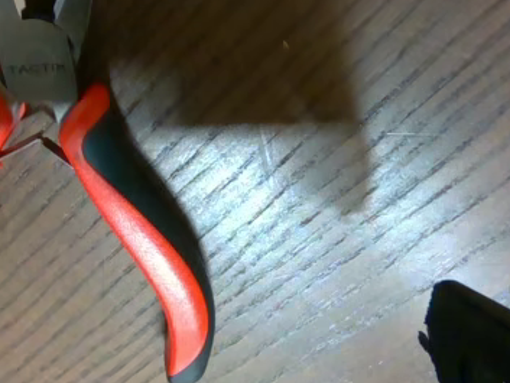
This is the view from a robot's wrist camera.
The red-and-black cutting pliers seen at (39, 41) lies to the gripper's left.
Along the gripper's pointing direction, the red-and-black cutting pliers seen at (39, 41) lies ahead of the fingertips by 9 millimetres.
